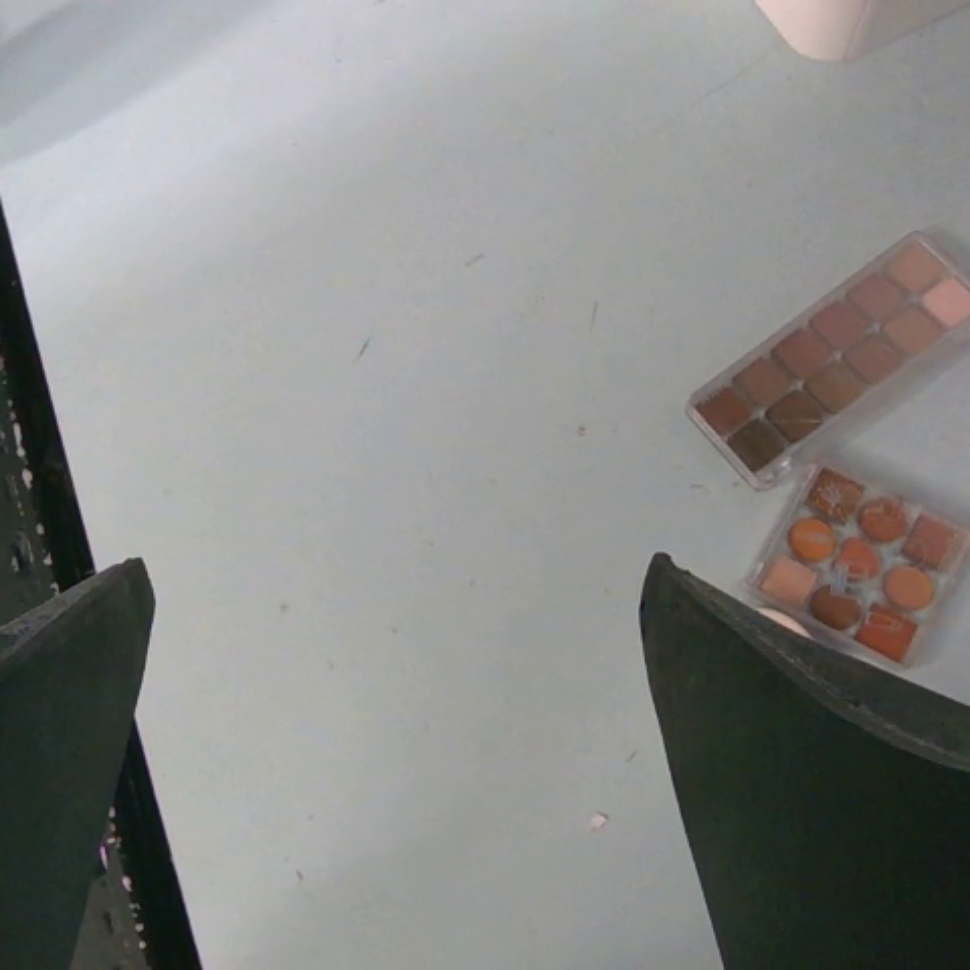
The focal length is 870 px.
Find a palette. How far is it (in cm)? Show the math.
Location: (896, 318)
Edges: (720, 449), (960, 272)
Size in pixels = √((960 − 720)² + (449 − 272)²) = 298 px
Real size ≈ 13.3 cm
Distance from the camera = focal length × real size / size in pixels = 870 × 13.3 / 298 = 38.8 cm
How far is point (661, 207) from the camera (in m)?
0.423
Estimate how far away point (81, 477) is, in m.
0.455
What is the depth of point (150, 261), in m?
0.480
